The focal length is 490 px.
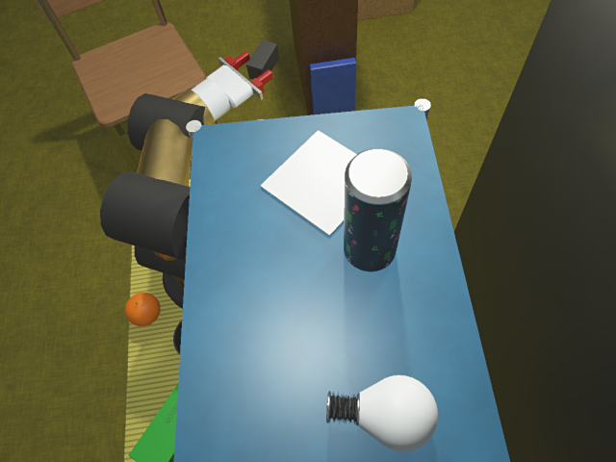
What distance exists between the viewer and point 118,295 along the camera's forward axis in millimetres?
1961

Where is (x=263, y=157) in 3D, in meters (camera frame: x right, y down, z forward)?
(-0.052, -0.085, 0.563)

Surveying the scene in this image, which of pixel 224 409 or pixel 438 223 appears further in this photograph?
pixel 438 223

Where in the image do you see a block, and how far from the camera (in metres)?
(263, 59), 0.959 metres

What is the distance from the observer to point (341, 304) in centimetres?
47.1

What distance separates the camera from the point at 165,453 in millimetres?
759

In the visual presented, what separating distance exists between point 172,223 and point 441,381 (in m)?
0.422

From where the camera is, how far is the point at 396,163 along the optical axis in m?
0.383

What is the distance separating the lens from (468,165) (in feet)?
7.103

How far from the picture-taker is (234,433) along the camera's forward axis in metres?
0.420

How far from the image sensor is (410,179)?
37.9 centimetres

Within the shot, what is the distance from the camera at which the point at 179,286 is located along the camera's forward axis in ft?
3.086

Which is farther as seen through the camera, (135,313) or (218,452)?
(135,313)

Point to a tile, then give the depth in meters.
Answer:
[314, 182], 0.537 meters

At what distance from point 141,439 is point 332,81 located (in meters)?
1.683

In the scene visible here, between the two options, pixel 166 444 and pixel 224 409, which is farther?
pixel 166 444

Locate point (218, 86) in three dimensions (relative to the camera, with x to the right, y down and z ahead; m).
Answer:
(-0.168, -0.274, 0.921)

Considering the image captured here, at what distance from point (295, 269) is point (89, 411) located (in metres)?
1.593

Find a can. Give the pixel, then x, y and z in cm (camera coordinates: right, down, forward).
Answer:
(374, 207), at (5.2, -1.8, 37.6)

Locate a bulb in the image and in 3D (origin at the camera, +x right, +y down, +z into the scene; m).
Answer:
[390,412], at (0.062, 0.137, 0.369)

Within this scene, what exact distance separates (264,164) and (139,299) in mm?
483
